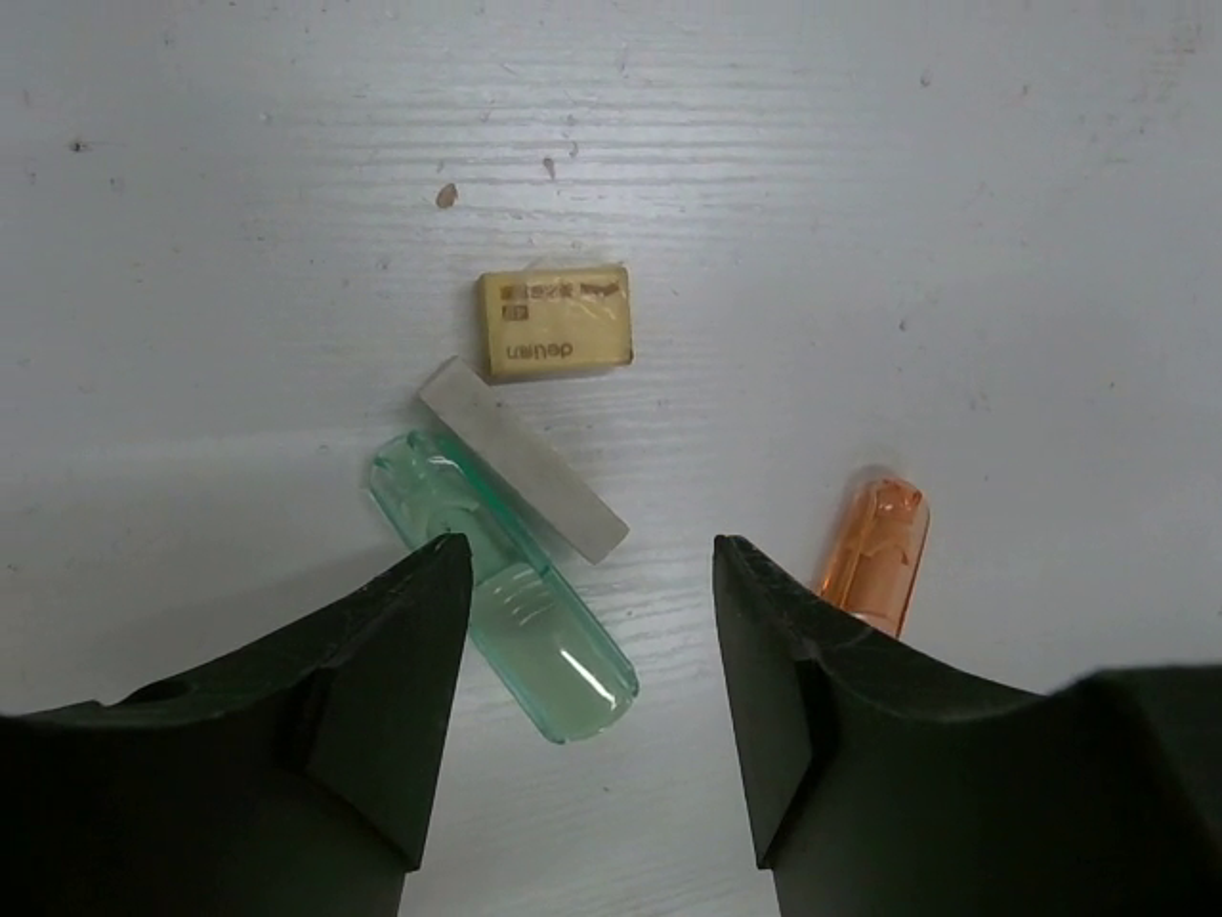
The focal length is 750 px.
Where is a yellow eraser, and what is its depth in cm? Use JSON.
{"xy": [554, 321], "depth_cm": 16.4}
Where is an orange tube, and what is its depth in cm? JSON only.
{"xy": [875, 554], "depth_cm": 20.0}
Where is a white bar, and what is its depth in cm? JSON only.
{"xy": [527, 463], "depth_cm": 16.0}
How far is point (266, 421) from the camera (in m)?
0.161
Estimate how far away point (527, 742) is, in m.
0.190
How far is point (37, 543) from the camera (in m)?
0.152
